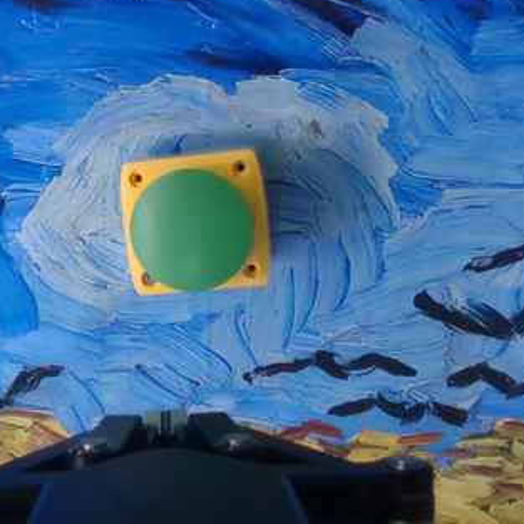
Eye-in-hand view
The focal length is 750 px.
- Verify: width of the round green plastic push-button at 191,223 > 3 cm? Yes or no?
- Yes.
- At what distance from the camera does the round green plastic push-button at 191,223 appear?
- About 36 cm.
